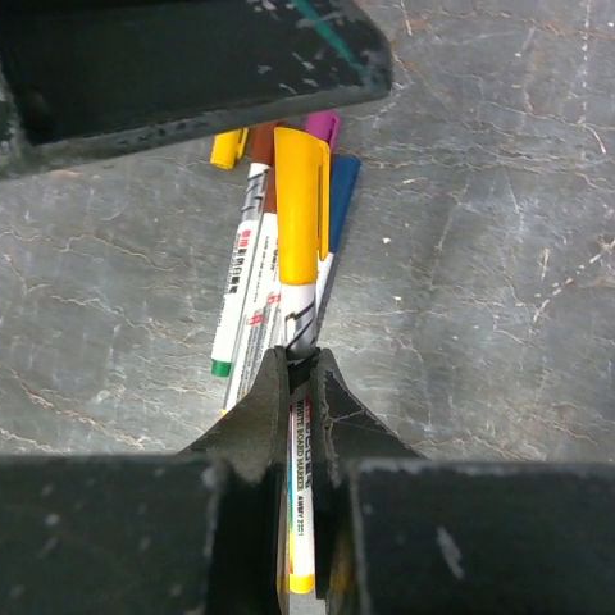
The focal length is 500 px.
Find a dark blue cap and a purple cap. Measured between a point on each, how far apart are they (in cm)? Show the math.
Dark blue cap: at (344, 165), depth ~ 21.5 cm
Purple cap: at (322, 124), depth ~ 22.0 cm
Offset across the image ~ 2.2 cm
Depth offset = 22.0 - 21.5 = 0.5 cm
Straight-line distance = sqrt(offset across the image**2 + depth offset**2) = sqrt(2.2**2 + 0.5**2) = 2.3 cm
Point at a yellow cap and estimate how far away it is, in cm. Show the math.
Location: (301, 154)
Opposite edges: (302, 130), (305, 283)
Apparent size = sqrt((305 - 302)**2 + (283 - 130)**2) = 153 px
Actual size ~ 4.0 cm
Distance from the camera = focal length * actual size / apparent size = 500 * 4.0 / 153 = 13.1 cm
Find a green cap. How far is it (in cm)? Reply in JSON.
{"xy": [222, 368], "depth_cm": 23.1}
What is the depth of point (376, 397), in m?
0.22
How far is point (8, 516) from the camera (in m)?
0.03
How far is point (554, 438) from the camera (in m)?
0.20
